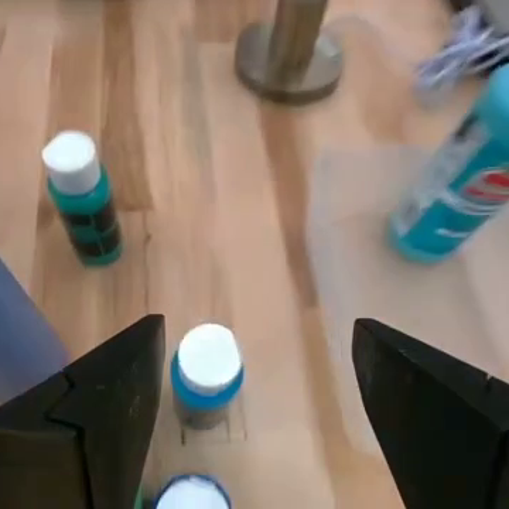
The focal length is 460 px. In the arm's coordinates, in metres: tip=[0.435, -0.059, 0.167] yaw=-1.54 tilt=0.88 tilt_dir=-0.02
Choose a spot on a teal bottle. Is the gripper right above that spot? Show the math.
Teal bottle: pixel (78, 176)
Where the gripper would land: (218, 444)
Offset right in the image ≈ -0.078 m
Offset up in the image ≈ 0.113 m
Image right, in the arm's axes = (cos(yaw), sin(yaw)) = (cos(-1.54), sin(-1.54)) = (0.031, -1.000)
Image up, in the arm's axes = (-sin(yaw), cos(yaw)) = (1.000, 0.031)
Move = offset right × image right + offset up × image up = -0.078 × (0.031, -1.000) + 0.113 × (1.000, 0.031) = (0.111, 0.082) m
Goal = tip + move = (0.435, -0.059) + (0.111, 0.082) = (0.546, 0.023) m
Distance to move = √(0.111² + 0.082²) = 0.138 m
Lined up (within 0.02 m)? 0.138 ≥ 0.02, so no
